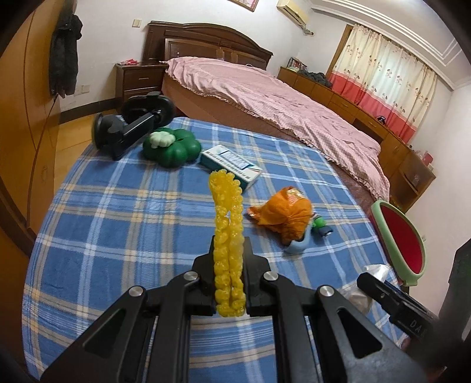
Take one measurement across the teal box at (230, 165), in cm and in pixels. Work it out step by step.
True size ≈ 9.4 cm
Edges: (204, 150), (255, 181)
Size in the image = √((255 − 204)² + (181 − 150)²) = 60 px
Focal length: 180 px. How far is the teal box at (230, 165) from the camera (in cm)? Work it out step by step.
Distance from the camera = focal length × true size ÷ size in the image = 180 × 9.4 ÷ 60 = 28.2 cm
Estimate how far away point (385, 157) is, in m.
2.035
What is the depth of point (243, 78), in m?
1.541
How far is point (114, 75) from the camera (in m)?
1.189
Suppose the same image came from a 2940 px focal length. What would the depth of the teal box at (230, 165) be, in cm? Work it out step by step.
Distance from the camera = focal length × true size ÷ size in the image = 2940 × 9.4 ÷ 60 = 460.6 cm
